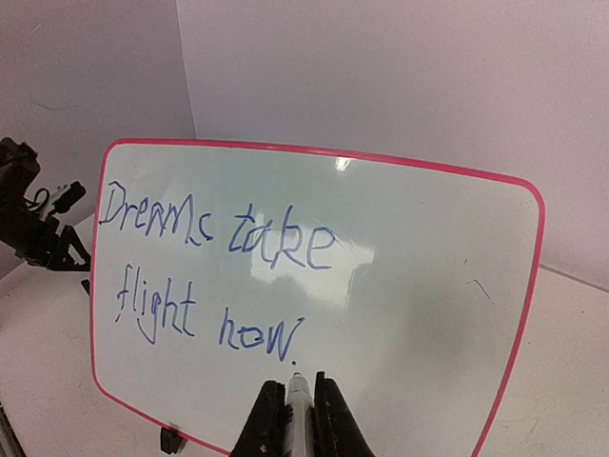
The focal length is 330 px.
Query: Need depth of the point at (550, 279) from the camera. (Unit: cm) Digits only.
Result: 46.3
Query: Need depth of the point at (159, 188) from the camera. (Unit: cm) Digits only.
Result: 28.8
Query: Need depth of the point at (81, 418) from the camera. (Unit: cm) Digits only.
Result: 30.9
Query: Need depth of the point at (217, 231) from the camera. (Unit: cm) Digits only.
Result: 27.3
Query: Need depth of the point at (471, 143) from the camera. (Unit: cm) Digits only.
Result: 49.7
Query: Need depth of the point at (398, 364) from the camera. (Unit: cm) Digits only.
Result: 23.4
